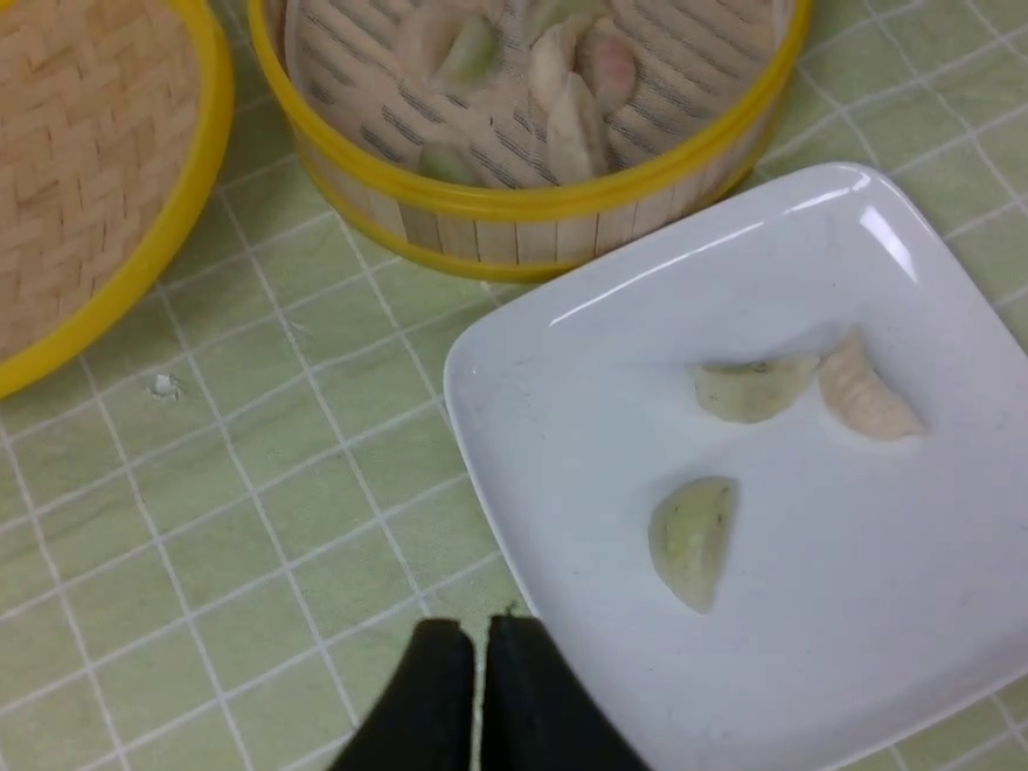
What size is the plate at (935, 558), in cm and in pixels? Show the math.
Physical size ≈ 23.7 cm
Edge pixels: (666, 228), (916, 729)
Size in pixels = sqrt((916 - 666)^2 + (729 - 228)^2) = 560 px
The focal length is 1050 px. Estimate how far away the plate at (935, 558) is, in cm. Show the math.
Depth = focal length * physical size / size in pixels = 1050 * 23.7 / 560 = 44.4 cm
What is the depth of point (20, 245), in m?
0.509
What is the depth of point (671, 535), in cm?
44.5
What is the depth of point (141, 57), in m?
0.512
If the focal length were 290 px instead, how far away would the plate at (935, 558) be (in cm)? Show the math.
Depth = focal length * physical size / size in pixels = 290 * 23.7 / 560 = 12.3 cm
